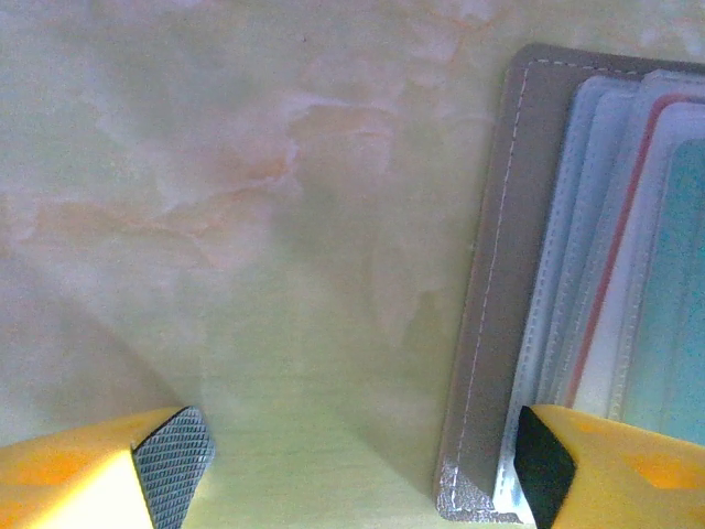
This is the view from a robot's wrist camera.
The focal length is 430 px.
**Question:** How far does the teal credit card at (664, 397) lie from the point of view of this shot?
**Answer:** 3.7 inches.

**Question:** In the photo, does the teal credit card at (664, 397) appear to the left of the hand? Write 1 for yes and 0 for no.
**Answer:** 0

